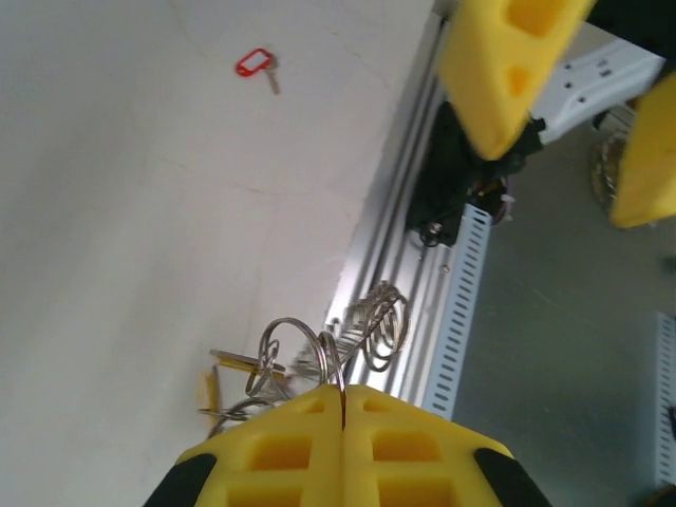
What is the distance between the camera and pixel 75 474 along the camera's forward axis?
12.57 inches

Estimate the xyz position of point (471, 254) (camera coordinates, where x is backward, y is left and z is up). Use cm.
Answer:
(-52.7, -16.9, -0.1)

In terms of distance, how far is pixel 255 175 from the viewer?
43.9cm

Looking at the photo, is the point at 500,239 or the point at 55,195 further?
the point at 500,239

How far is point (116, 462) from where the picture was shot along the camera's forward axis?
1.087 feet

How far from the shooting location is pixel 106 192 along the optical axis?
1.242 feet

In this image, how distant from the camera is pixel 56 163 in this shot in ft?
1.209

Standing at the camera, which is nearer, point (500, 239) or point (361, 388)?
point (361, 388)

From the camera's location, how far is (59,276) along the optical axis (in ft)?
1.142

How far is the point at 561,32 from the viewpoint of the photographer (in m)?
0.088

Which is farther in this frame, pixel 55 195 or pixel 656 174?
pixel 55 195

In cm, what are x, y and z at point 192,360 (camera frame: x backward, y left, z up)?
(-37.2, 13.1, -9.7)

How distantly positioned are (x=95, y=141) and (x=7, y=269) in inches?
5.34

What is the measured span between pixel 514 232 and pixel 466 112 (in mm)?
505

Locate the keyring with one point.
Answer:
(336,359)

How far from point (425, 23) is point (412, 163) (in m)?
0.234

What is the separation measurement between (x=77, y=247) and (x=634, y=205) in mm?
396

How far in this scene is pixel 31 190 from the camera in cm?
35.6
